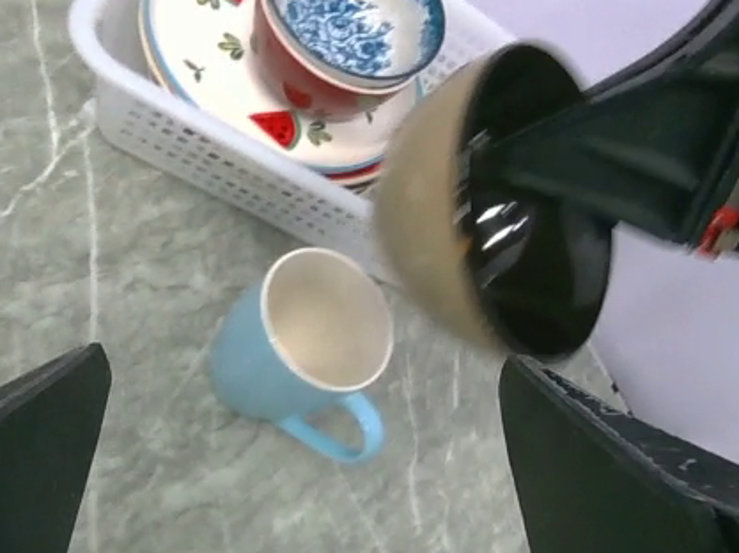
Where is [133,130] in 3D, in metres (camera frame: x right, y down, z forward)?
(-0.147, -0.091, 0.424)

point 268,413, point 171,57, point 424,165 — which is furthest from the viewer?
point 171,57

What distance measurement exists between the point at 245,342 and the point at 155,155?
159mm

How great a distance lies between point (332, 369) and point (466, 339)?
0.204 meters

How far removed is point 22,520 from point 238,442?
32.6 cm

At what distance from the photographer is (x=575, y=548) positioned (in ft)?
0.345

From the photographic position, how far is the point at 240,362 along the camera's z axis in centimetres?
38.2

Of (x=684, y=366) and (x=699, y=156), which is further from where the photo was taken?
(x=684, y=366)

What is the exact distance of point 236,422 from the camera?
16.93 inches

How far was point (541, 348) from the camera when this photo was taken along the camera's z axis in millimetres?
247

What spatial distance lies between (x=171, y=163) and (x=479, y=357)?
0.289 metres

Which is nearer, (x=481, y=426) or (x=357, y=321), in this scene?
(x=357, y=321)

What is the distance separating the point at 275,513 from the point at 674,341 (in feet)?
1.406

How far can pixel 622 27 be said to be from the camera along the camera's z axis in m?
0.620

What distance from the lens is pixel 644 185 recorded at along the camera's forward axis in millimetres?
268

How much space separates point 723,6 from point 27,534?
25.9cm

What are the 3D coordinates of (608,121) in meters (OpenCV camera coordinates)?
(0.088, -0.057, 0.263)

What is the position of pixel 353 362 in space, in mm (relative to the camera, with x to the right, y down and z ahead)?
(-10, 50, 406)

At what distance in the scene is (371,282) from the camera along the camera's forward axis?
40.0cm

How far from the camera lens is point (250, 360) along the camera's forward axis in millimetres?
369

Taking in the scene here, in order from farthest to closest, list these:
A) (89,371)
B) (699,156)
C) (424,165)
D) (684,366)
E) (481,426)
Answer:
(684,366) → (481,426) → (699,156) → (424,165) → (89,371)

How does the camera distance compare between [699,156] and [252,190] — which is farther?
[252,190]

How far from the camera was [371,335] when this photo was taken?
40.2 centimetres
